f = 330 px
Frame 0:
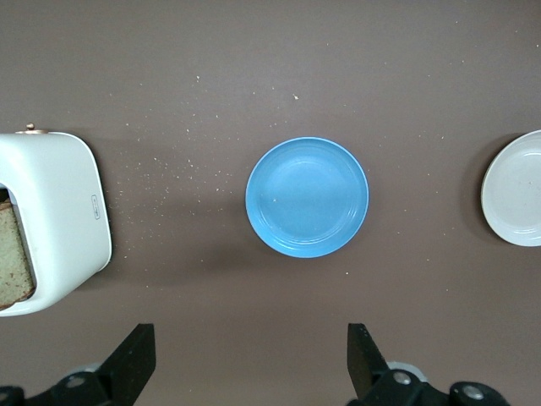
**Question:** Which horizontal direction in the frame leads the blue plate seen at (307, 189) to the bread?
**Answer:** left

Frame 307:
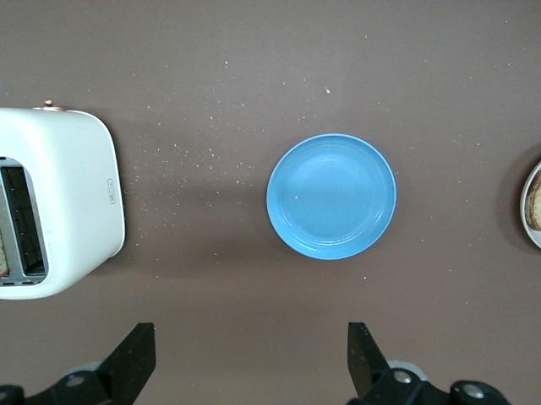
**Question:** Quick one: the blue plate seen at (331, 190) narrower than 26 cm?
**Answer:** yes

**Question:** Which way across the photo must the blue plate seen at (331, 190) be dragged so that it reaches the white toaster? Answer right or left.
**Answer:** left

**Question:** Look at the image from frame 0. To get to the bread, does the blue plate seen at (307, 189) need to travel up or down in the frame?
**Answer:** down

